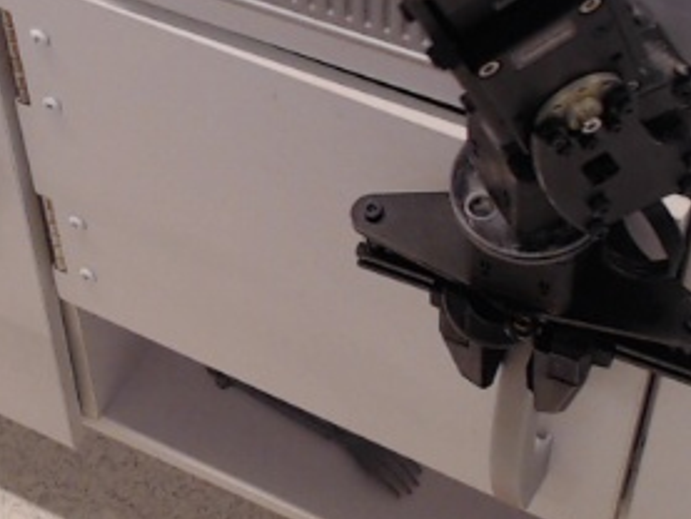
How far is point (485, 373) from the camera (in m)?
0.457
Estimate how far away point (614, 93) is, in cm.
30.6
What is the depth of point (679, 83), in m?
0.341
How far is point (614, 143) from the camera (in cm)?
31.9
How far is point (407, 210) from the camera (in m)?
0.424
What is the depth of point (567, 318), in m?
0.401
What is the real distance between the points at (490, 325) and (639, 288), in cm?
4.5
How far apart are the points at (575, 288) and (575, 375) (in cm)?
3.5
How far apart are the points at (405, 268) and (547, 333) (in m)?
0.044
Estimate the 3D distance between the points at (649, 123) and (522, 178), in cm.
3.1
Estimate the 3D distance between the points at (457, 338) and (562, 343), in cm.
3.3
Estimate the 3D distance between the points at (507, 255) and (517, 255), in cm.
0.2
